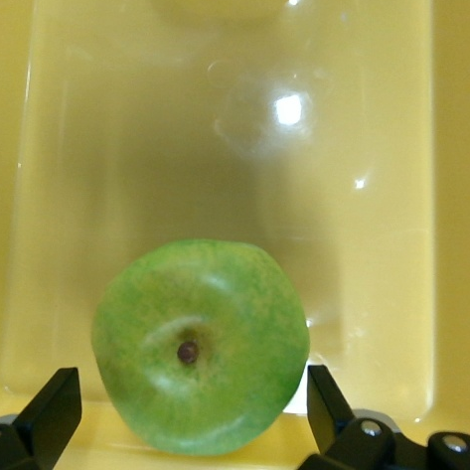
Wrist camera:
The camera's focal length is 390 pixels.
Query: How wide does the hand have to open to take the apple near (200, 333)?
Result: 7.2 centimetres
